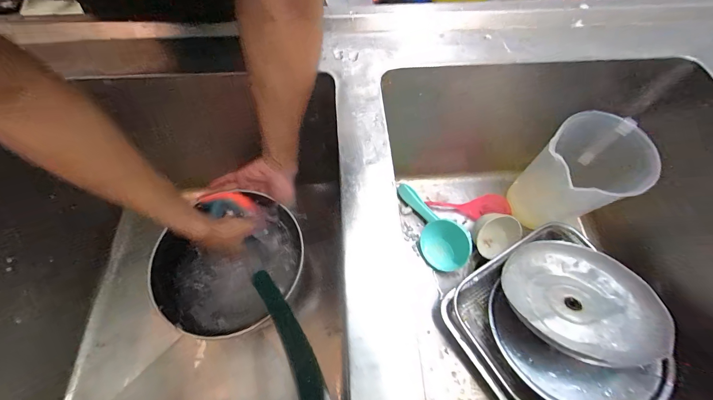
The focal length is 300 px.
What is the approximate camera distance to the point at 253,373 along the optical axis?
19.79 inches

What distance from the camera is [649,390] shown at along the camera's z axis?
1.383 feet

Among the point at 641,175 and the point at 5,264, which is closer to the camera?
the point at 5,264

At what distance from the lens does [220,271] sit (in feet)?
1.73

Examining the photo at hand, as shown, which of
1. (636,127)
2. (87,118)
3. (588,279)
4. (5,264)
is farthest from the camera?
(588,279)

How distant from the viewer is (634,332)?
445 mm

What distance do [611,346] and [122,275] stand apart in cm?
83.0

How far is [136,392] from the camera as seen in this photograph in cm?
49.6

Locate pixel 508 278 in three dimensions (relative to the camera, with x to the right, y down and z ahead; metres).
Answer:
(0.276, 0.142, 0.545)

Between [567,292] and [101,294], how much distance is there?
2.684 feet

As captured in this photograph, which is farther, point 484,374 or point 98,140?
point 484,374

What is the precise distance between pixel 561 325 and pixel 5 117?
72.0cm

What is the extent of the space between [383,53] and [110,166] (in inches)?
14.35

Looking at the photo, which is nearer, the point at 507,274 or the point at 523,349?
the point at 523,349

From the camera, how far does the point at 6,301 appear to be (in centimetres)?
40.5

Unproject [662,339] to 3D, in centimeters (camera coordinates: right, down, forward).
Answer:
(44.2, 20.1, 43.4)

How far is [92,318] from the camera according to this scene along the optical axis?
52.3 centimetres

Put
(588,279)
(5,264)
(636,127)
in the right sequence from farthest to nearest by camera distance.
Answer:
(588,279) → (636,127) → (5,264)

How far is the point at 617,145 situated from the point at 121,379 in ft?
2.99

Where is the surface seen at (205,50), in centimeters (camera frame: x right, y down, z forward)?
(-25.3, -25.0, 50.3)

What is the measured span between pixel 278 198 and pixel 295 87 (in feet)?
0.68

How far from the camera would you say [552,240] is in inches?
22.43

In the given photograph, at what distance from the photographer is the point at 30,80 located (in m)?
0.28
